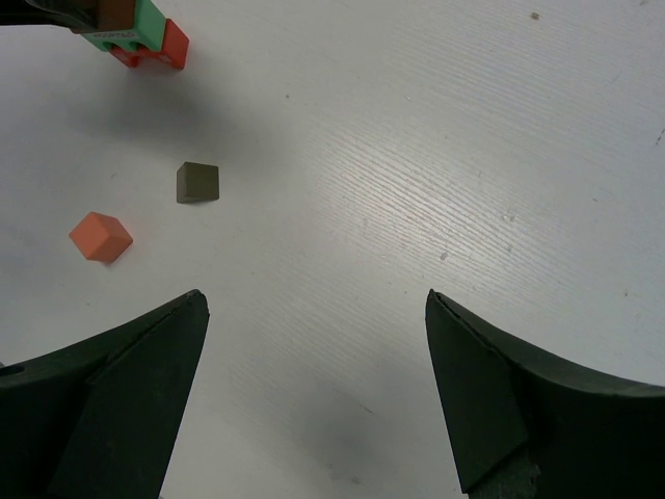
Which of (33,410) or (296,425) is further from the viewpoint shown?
(296,425)

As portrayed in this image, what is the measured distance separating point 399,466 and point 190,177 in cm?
27.9

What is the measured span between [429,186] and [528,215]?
7.5 centimetres

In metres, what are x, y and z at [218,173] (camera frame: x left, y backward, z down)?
(0.098, -0.349, -0.071)

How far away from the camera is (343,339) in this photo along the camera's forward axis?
315mm

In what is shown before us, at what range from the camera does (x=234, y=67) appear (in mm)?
355

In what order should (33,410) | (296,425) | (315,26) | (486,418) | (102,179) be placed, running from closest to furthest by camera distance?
1. (33,410)
2. (486,418)
3. (296,425)
4. (315,26)
5. (102,179)

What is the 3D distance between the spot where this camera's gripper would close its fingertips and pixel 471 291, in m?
0.19

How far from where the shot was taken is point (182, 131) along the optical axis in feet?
1.18

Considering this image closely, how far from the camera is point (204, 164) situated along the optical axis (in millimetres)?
343

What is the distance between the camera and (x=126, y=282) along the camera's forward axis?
0.36 meters

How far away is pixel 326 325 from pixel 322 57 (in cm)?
22.2

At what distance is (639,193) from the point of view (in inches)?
11.17

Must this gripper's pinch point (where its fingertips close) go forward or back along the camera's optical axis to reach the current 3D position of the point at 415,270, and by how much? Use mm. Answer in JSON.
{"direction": "forward", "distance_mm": 160}

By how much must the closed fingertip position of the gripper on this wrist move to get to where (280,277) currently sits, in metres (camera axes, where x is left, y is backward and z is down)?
(0.036, -0.180, 0.001)

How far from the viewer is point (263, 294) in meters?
0.33

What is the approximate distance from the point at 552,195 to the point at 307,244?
0.19m

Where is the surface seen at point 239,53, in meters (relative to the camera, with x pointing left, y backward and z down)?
(0.082, -0.355, -0.178)

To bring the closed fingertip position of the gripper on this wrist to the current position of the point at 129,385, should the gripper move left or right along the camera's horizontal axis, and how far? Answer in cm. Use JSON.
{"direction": "left", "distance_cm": 4.0}

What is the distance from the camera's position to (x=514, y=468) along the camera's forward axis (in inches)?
3.08

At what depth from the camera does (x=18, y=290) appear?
37.9 centimetres

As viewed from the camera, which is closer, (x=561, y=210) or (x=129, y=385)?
(x=129, y=385)

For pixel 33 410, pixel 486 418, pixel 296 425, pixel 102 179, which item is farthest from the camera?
pixel 102 179

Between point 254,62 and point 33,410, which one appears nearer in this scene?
point 33,410

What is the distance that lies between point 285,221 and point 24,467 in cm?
27.6

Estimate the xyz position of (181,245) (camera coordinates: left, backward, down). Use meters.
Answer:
(0.130, -0.350, -0.008)

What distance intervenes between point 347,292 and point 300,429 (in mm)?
113
